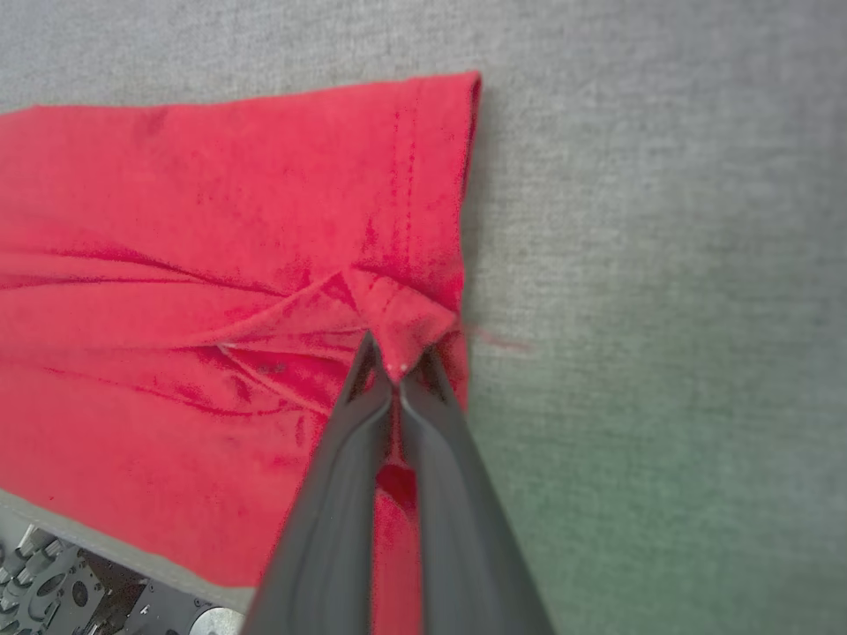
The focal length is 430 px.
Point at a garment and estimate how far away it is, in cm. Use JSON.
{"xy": [138, 221], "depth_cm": 12.9}
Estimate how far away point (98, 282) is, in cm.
13.8
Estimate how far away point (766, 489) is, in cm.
7.9
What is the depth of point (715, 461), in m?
0.082
